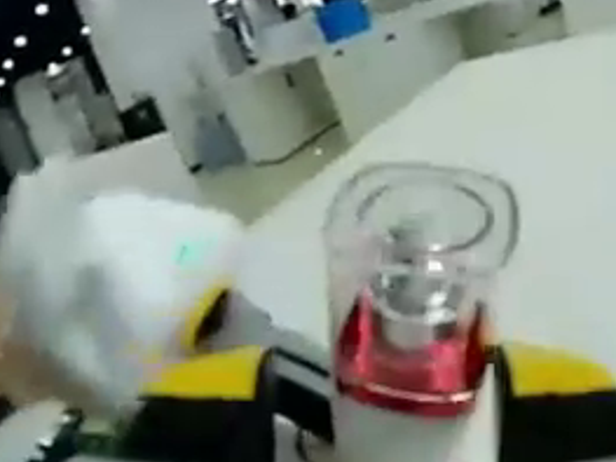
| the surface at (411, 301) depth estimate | 0.102 m. |
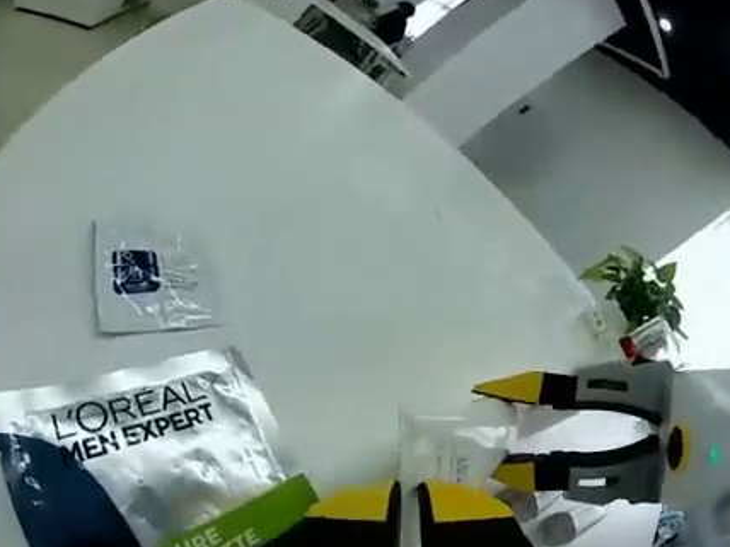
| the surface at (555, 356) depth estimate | 0.514 m. |
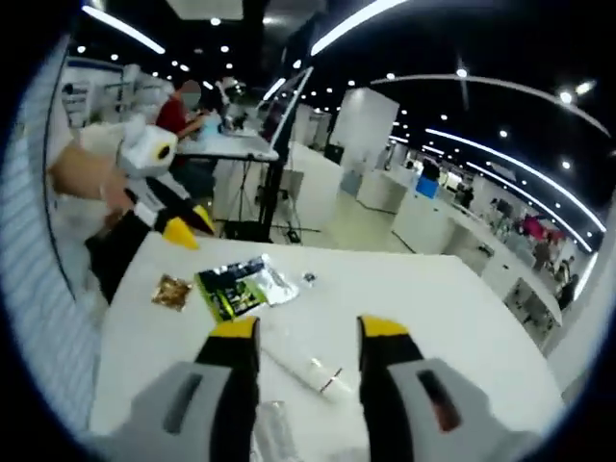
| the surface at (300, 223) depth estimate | 2.161 m. |
